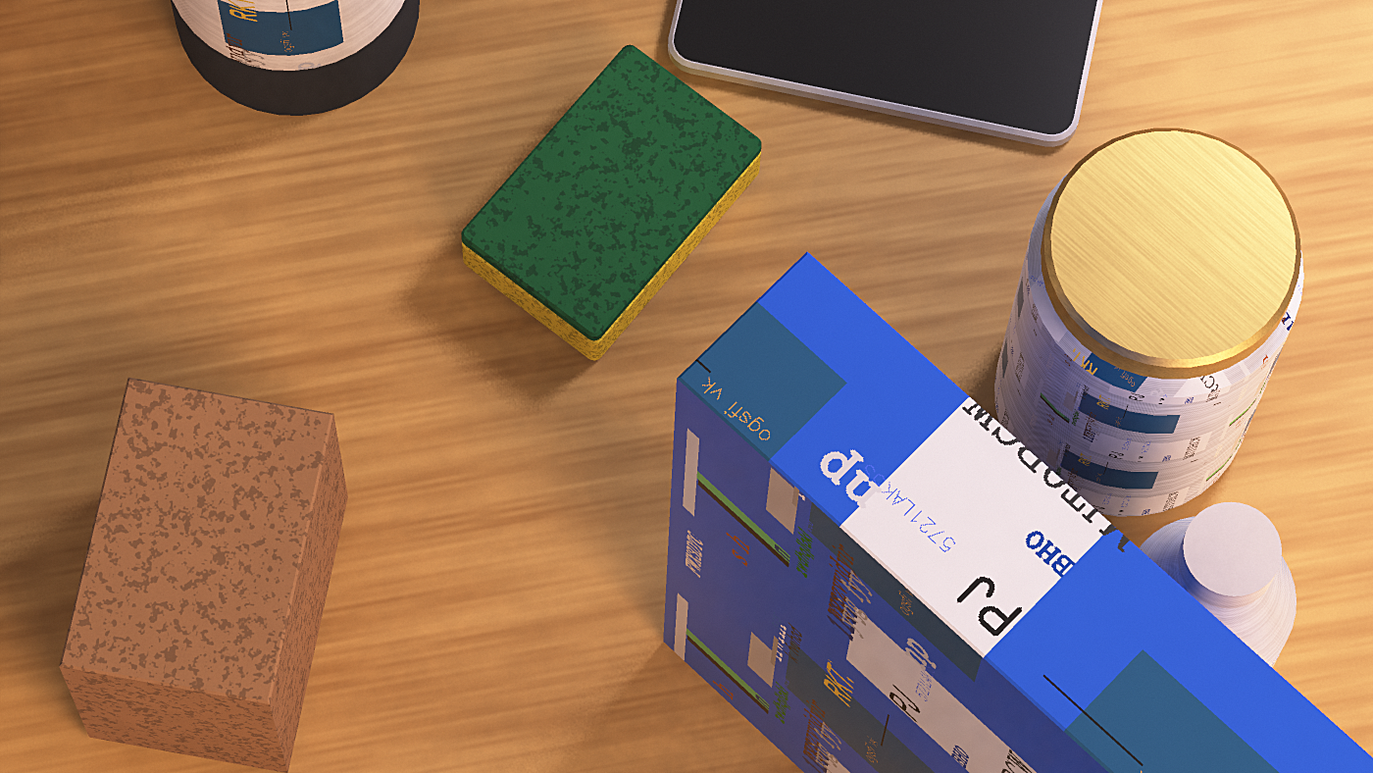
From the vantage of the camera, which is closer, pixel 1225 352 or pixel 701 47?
pixel 1225 352

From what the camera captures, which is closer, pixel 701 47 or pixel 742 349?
pixel 742 349

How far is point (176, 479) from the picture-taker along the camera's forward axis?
1408 millimetres

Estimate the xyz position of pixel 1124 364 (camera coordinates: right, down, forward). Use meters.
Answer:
(0.138, -0.007, 1.372)

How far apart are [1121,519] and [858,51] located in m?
0.19

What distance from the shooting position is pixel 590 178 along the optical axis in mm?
1513

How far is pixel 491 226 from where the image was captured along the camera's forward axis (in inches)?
59.30

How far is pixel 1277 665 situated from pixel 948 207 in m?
0.20

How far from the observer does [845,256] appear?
153.4 cm

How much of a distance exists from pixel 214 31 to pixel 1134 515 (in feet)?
1.17

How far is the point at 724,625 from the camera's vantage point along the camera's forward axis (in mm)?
1403

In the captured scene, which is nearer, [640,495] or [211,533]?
[211,533]

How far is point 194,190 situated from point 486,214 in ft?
0.36

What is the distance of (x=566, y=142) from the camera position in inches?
59.74

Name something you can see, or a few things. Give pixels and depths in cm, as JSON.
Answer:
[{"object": "sponge", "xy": [611, 202], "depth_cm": 151.0}]

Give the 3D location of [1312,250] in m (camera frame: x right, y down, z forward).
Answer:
(0.221, -0.048, 1.538)

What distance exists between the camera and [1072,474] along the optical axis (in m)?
1.47

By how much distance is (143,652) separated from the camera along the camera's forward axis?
4.556 feet
